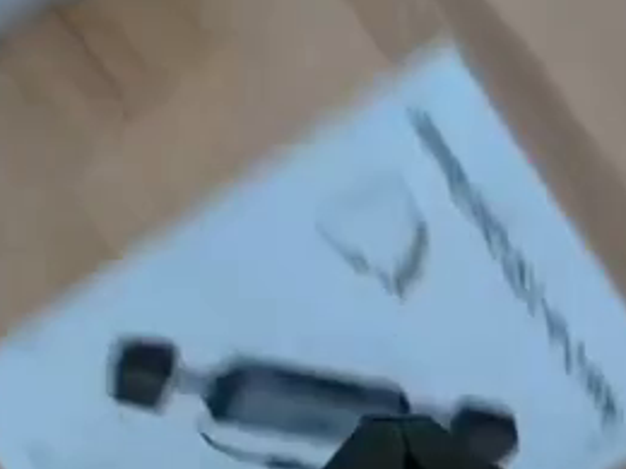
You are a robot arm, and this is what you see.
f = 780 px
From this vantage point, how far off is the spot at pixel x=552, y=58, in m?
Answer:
Looking through the camera, the spot at pixel x=552, y=58 is about 0.16 m away.
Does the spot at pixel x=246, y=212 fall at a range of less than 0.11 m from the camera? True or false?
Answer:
false
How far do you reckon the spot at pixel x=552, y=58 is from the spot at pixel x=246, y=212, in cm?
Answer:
A straight line from the spot at pixel x=552, y=58 to the spot at pixel x=246, y=212 would be 7 cm long.
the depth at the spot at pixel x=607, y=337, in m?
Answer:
The camera is separated from the spot at pixel x=607, y=337 by 0.15 m.
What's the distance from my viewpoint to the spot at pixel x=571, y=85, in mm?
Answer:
The z-distance from the camera to the spot at pixel x=571, y=85 is 160 mm.
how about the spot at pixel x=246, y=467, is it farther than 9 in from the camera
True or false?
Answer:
false
